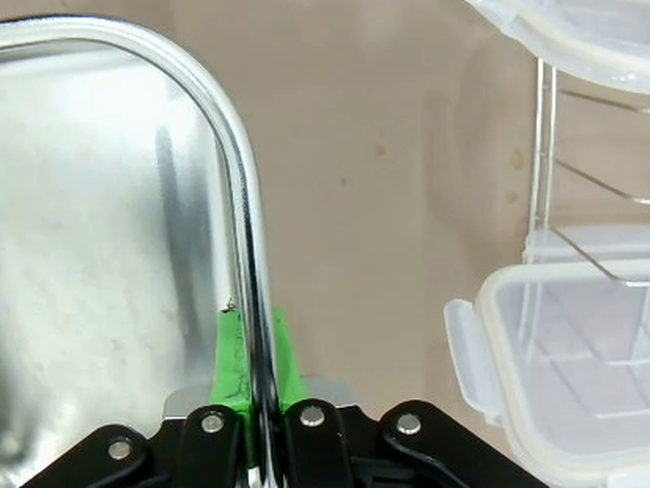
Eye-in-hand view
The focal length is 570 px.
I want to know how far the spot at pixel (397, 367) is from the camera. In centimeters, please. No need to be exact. It's 36 cm away.
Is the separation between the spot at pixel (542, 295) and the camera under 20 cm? no
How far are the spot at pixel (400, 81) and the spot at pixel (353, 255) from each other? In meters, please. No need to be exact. The distance is about 0.10 m.
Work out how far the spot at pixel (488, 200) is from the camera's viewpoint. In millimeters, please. Around 322 mm.
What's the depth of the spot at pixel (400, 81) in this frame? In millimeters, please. Around 298 mm.
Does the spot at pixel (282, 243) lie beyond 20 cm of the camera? yes
